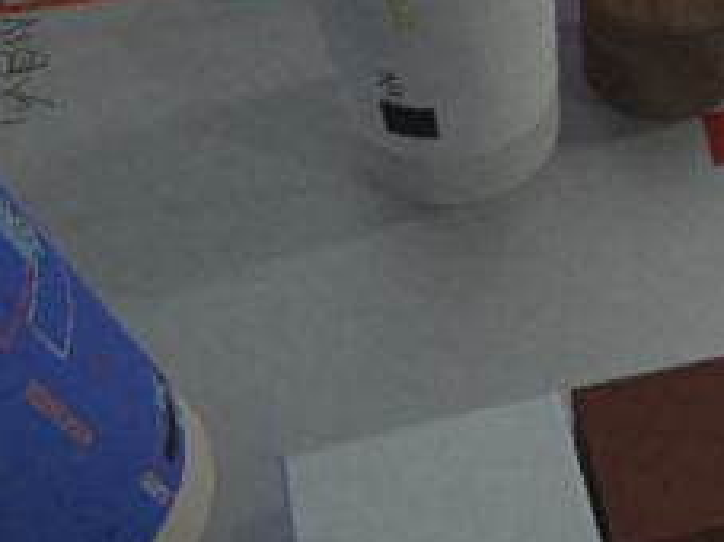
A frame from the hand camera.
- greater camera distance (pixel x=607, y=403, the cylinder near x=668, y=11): the cylinder near x=668, y=11
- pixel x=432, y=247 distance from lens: 22.2 centimetres
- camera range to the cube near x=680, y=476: 15.1 centimetres
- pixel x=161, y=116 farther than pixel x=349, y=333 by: 4.5 centimetres
